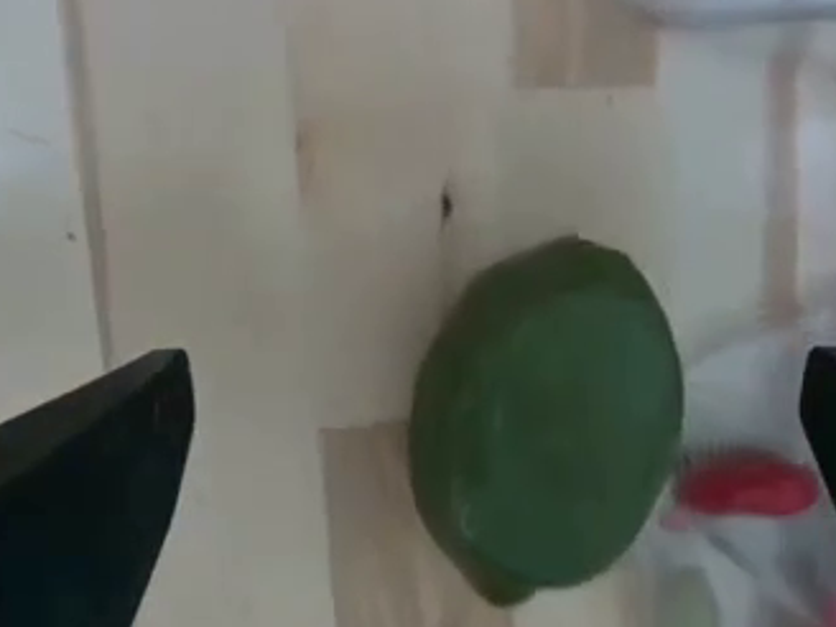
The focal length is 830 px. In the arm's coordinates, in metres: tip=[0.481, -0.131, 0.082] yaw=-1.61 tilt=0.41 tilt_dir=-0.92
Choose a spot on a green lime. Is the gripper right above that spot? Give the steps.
Green lime: pixel (549, 416)
Where the gripper would land: (354, 303)
Error right in the picture: about 0.029 m
Error up in the picture: about -0.018 m
Picture right, in the arm's axes = (cos(yaw), sin(yaw)) = (cos(-1.61), sin(-1.61)) = (-0.039, -0.999)
Picture up, in the arm's axes = (-sin(yaw), cos(yaw)) = (0.999, -0.039)
Move = error right * picture right + error up * picture up = 0.029 * (-0.039, -0.999) + (-0.018) * (0.999, -0.039) = (-0.019, -0.028) m
Target = tip + move = (0.481, -0.131) + (-0.019, -0.028) = (0.462, -0.159) m
Distance to move = sqrt((-0.019)^2 + (-0.028)^2) = 0.034 m
Lined up (within 0.02 m)? 0.034 >= 0.02, so no
